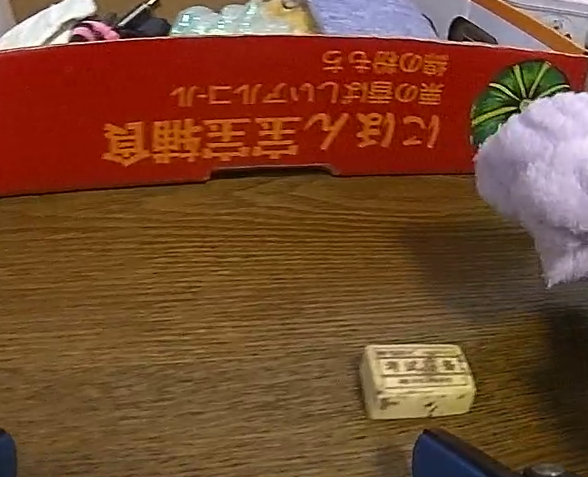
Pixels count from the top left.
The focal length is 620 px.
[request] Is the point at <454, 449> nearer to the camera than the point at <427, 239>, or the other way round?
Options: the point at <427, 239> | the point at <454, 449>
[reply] the point at <454, 449>
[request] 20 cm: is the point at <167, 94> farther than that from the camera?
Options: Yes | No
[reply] Yes
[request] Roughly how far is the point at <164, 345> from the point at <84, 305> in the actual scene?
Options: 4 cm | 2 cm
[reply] 4 cm
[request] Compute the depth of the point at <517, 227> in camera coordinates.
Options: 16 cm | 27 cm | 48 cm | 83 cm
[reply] 27 cm
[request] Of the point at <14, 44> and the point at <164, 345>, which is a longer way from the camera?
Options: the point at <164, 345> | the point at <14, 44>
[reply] the point at <14, 44>
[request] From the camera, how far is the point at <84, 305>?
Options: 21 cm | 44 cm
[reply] 21 cm
